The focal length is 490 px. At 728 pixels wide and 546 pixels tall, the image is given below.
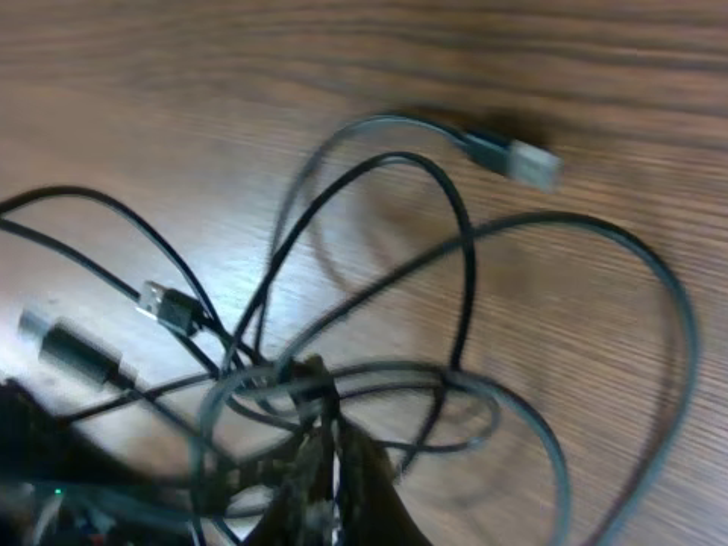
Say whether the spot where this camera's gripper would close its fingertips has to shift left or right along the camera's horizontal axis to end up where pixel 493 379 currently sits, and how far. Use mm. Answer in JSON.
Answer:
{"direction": "right", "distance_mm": 53}

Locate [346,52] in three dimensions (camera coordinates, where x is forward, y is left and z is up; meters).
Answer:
(0.190, 0.007, 0.086)

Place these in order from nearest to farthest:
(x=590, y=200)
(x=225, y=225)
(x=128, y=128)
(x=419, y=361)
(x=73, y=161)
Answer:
(x=590, y=200)
(x=419, y=361)
(x=225, y=225)
(x=128, y=128)
(x=73, y=161)

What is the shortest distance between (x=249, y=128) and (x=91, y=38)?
143mm

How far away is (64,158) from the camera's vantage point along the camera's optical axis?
339 millimetres

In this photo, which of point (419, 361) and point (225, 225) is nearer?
point (419, 361)

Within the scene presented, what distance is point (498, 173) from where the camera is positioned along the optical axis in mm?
168

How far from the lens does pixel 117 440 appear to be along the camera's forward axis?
1.308 ft

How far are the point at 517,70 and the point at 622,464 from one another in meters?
0.134

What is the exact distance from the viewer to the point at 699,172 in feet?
0.450

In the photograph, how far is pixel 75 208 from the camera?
34.7 centimetres

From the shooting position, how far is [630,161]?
146mm

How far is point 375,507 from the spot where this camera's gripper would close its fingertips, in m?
0.032

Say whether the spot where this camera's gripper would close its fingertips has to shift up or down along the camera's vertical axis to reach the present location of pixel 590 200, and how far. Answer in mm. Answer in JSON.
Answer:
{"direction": "up", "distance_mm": 57}

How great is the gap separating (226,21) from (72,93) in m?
0.158

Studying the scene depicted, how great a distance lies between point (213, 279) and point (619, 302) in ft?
0.658

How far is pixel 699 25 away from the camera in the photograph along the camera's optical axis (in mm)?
130

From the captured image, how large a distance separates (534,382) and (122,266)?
0.272 meters

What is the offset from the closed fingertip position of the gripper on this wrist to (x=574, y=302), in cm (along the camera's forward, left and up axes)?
(7.0, -7.3, 2.5)

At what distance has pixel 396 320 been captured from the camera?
207 millimetres

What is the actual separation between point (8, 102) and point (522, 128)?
0.402 meters

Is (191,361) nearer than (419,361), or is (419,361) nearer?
(419,361)

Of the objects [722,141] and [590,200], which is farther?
[590,200]

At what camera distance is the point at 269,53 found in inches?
8.33

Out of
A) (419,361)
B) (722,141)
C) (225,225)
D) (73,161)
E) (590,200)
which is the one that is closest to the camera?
(722,141)

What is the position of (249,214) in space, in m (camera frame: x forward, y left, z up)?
(0.243, 0.057, 0.029)

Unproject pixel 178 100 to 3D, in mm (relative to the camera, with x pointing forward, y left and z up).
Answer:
(253, 98, 91)
